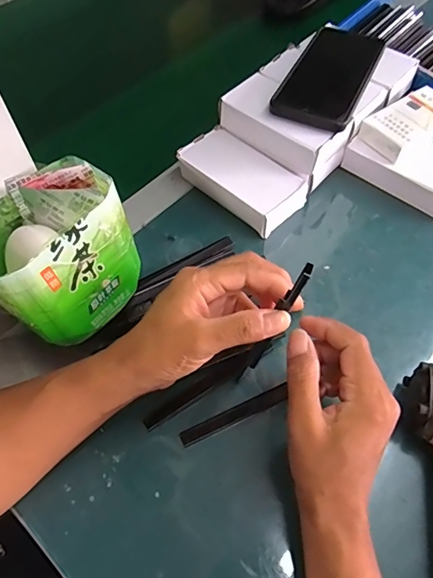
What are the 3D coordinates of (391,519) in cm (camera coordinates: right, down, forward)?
(12.5, 16.5, 31.7)

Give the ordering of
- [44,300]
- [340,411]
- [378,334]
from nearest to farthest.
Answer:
[340,411]
[44,300]
[378,334]

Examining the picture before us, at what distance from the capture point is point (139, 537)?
0.303 meters

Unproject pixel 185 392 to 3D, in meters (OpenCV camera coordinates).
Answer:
(-0.025, 0.083, 0.353)

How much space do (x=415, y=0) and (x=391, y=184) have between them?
1.457ft

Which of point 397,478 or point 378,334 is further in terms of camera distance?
point 378,334

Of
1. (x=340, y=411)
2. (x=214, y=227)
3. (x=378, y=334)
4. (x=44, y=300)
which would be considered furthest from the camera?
(x=214, y=227)

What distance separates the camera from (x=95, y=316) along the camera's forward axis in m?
0.330

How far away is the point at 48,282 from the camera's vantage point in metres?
0.283

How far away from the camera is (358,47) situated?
1.593 feet

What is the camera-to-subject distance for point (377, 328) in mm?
383

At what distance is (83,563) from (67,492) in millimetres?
48

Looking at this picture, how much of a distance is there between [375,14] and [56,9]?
21.98 inches

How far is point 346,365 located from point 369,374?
0.015 metres

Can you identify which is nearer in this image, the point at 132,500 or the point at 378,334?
the point at 132,500

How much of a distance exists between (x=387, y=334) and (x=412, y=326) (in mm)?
24

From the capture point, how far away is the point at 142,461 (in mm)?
329

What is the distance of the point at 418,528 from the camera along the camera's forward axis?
30.5cm

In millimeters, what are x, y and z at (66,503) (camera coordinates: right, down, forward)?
(-107, 152, 315)

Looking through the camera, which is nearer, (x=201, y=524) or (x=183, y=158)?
(x=201, y=524)

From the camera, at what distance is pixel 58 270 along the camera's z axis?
0.285 metres

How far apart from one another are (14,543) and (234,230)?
364 mm

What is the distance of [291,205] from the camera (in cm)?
44.4
